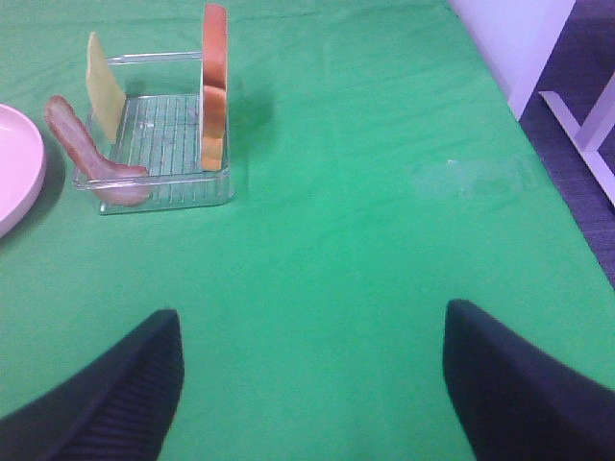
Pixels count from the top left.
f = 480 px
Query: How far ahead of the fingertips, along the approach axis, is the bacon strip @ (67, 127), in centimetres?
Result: Roughly 30.7 centimetres.
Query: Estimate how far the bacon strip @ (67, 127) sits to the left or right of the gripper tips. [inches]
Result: 7.6 inches to the left.
